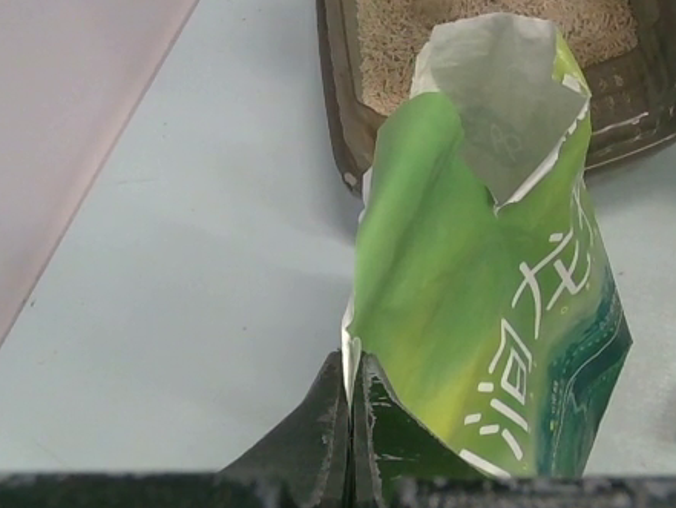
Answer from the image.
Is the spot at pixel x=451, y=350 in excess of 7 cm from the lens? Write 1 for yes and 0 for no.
1

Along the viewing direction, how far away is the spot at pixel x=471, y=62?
Approx. 22.8 cm

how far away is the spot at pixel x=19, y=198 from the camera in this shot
Approx. 55.7 cm

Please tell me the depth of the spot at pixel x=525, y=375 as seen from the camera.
Approx. 22.2 cm

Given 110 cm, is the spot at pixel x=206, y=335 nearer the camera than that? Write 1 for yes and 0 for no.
1

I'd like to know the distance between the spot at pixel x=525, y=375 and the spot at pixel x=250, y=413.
Approx. 28.0 cm

